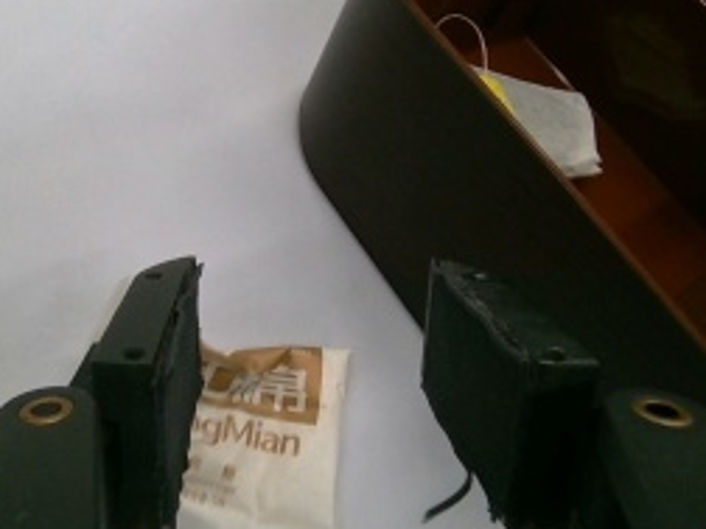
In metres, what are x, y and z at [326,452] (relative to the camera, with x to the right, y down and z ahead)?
(-0.006, 0.041, 0.133)

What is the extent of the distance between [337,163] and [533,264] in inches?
2.39

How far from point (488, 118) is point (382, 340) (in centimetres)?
6.4

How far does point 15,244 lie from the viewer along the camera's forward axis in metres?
0.134

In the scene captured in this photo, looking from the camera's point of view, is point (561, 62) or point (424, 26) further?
point (561, 62)

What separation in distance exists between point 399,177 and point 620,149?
123 mm

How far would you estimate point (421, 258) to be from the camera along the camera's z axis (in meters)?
0.157

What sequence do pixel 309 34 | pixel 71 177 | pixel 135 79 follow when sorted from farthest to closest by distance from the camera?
pixel 309 34, pixel 135 79, pixel 71 177

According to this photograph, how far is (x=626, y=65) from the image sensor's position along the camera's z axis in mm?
231

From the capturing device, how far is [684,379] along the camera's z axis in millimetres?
118

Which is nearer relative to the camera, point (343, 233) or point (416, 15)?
point (416, 15)

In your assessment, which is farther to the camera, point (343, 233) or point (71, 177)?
point (343, 233)

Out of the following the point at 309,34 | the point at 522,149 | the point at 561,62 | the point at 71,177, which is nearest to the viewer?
the point at 522,149

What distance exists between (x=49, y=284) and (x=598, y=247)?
0.383 feet

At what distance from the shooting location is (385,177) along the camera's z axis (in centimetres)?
15.6

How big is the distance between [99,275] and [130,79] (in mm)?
65

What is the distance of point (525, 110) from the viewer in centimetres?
21.4

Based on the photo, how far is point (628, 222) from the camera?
22.1 centimetres

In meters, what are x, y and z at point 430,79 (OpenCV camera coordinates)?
(0.016, -0.039, 0.134)

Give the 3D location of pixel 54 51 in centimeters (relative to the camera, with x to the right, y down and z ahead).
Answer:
(-8.6, -6.2, 16.4)

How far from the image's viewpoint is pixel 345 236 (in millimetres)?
175

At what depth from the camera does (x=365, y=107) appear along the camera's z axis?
0.151 meters

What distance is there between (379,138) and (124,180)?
6.7 cm
